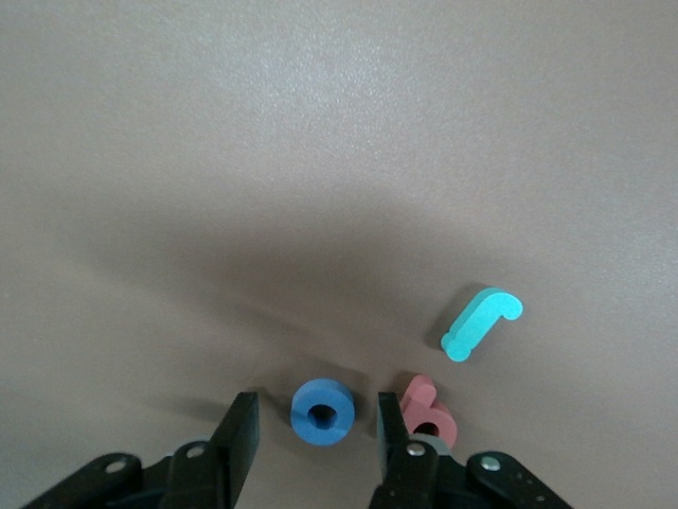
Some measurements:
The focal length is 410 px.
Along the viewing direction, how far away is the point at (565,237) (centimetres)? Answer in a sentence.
Looking through the camera, the point at (565,237) is about 15.4 centimetres away.
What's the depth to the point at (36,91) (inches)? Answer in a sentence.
In this image, the depth of the point at (36,91) is roughly 5.4 inches.
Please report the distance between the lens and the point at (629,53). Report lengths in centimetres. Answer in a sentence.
Relative to the camera, the point at (629,53) sits at a depth of 14.2 centimetres.
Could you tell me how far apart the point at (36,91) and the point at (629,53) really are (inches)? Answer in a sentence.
The vector from the point at (36,91) to the point at (629,53) has a length of 8.0 inches.
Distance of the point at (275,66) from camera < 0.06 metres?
No
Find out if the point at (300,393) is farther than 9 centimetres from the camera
Yes
